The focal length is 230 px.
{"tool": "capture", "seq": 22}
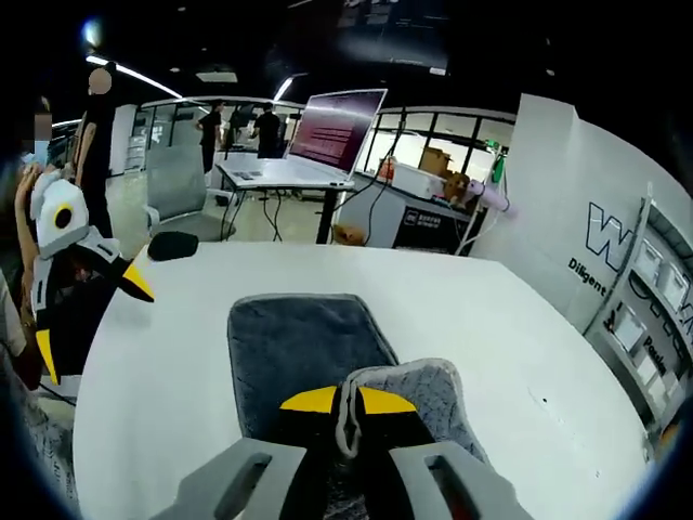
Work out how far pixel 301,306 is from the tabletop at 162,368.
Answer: ~17.6 cm
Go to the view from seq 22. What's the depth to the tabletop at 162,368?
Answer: ~15.9 cm
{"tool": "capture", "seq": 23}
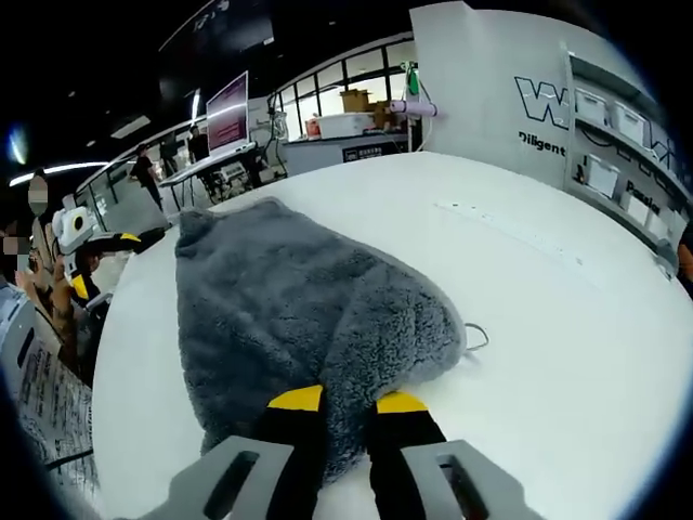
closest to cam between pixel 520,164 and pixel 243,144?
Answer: pixel 243,144
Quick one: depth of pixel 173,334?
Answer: ~18.4 cm
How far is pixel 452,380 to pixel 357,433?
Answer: ~8.2 cm
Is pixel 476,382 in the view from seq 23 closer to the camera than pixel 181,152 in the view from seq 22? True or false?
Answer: true
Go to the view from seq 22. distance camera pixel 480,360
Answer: ~29.3 cm
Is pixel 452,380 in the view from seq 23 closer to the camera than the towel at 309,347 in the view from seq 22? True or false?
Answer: true
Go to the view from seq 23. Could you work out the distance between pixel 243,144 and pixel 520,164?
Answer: ~238.8 cm
